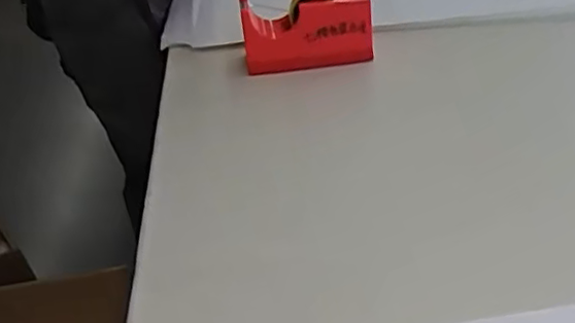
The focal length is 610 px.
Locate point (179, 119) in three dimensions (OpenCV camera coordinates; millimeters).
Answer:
(-185, -71, 1105)

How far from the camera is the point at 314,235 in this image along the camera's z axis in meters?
1.35

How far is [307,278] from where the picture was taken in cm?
134.7

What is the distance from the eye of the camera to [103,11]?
107.5 cm

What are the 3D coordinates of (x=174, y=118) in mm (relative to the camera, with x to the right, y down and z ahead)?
(-194, -72, 1103)

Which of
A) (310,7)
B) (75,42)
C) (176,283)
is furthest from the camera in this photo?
(176,283)

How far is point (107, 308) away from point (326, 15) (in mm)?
616

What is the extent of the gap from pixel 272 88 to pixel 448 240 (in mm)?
560

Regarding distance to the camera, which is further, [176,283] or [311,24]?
[176,283]

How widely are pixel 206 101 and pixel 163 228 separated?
33.4cm

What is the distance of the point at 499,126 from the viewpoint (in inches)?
47.18

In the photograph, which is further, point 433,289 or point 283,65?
point 433,289

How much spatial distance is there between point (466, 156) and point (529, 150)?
0.422 feet

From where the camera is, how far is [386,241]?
1.39 m

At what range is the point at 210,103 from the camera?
3.501 feet

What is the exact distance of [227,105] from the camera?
1065 millimetres

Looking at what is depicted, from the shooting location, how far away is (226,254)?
4.257ft

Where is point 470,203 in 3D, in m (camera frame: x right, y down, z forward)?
(0.398, 0.090, 1.278)

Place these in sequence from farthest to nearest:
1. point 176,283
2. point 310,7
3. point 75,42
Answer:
point 176,283 > point 75,42 > point 310,7

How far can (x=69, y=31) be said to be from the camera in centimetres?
115.8

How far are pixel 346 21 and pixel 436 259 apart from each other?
642 mm

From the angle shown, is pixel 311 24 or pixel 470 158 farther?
pixel 470 158

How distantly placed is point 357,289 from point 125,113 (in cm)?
64.1
